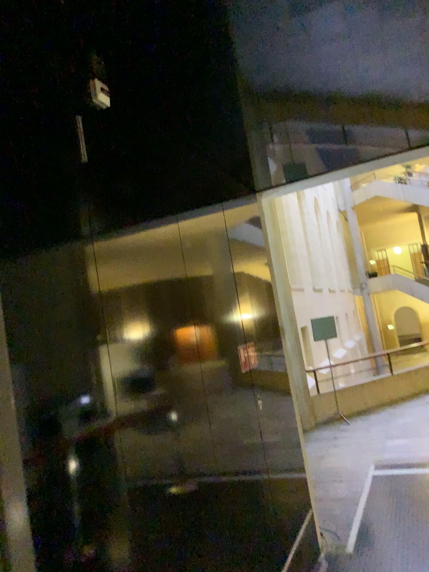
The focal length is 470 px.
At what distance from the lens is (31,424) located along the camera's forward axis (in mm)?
1204

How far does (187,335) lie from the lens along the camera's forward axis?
6.98 ft

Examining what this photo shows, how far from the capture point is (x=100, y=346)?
1.59 m

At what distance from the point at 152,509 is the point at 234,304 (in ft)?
5.06

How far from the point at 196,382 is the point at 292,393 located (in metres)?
1.97

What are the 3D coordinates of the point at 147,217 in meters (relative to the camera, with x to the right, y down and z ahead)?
(-0.29, -0.27, 2.06)

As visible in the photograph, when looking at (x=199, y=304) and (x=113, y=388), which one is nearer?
(x=113, y=388)

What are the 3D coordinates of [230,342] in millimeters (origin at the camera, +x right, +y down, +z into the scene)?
(100, 372, 2842)

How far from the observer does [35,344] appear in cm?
129

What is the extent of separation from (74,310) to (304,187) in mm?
2736

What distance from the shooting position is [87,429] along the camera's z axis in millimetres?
1431

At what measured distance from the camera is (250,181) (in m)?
3.91

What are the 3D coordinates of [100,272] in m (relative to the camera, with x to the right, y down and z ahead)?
(-0.40, -0.03, 1.66)

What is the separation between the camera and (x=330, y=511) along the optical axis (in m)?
4.50

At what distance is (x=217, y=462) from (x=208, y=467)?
95 millimetres

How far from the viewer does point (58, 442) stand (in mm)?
1289

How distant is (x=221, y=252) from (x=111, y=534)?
171cm

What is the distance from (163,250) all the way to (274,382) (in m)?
1.75

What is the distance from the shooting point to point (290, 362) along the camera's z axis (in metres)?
3.84
